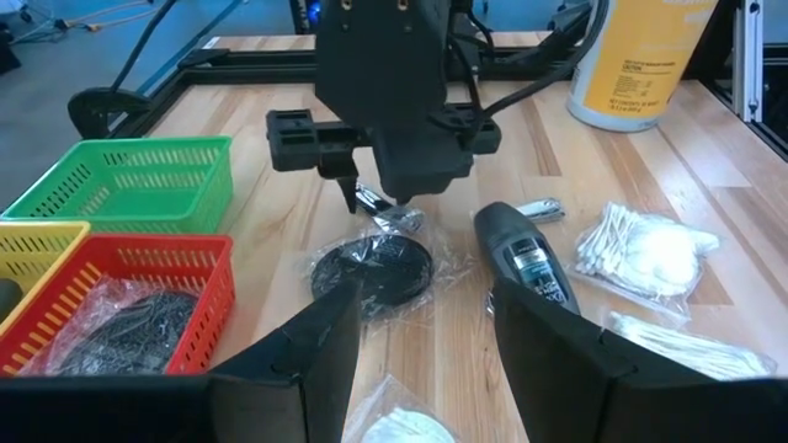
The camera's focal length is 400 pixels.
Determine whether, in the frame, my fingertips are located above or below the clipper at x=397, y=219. In the frame, the fingertips are below the clipper at x=397, y=219.
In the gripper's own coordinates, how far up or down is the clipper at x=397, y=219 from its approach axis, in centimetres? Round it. It's 6 centimetres down in the gripper's frame.
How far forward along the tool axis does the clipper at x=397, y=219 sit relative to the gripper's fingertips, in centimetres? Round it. 25 centimetres from the fingertips.
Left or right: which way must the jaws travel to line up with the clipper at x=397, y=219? The clipper at x=397, y=219? left.
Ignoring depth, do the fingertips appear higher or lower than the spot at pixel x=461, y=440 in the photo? In the photo, the fingertips appear higher than the spot at pixel x=461, y=440.
